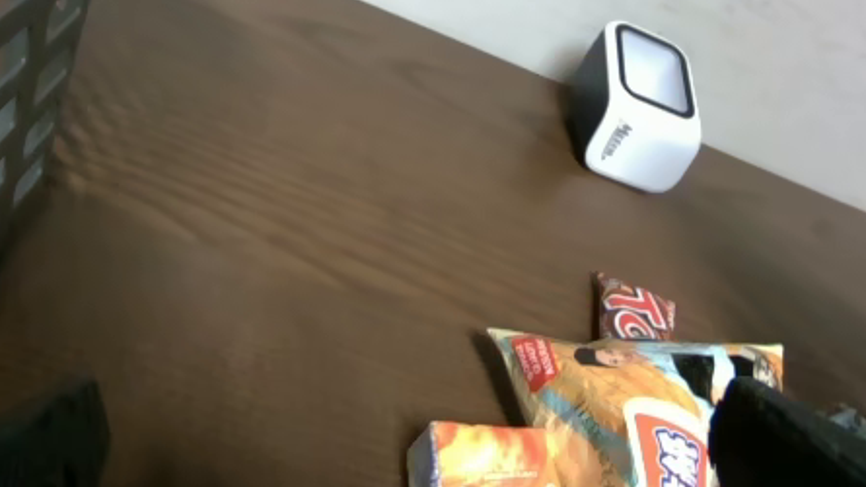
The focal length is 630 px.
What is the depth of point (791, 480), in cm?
7.3
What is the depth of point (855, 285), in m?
0.548
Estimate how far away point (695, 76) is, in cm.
60.1
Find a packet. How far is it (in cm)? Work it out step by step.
Position in the image: (483, 484)
Opposite edges: (409, 482), (557, 482)
Size in pixels = 557 - 409 = 148 px
Physical size ~ 5.5 cm
Depth = focal length * physical size / size in pixels = 630 * 5.5 / 148 = 23.4 cm
